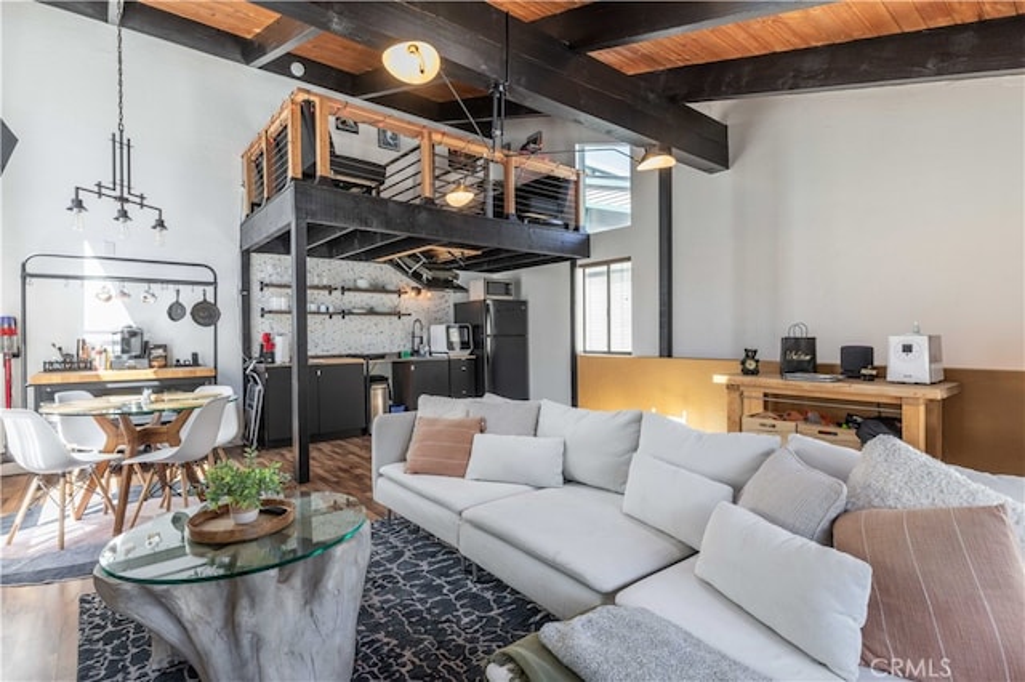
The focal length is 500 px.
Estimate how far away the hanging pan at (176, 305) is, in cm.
573.4
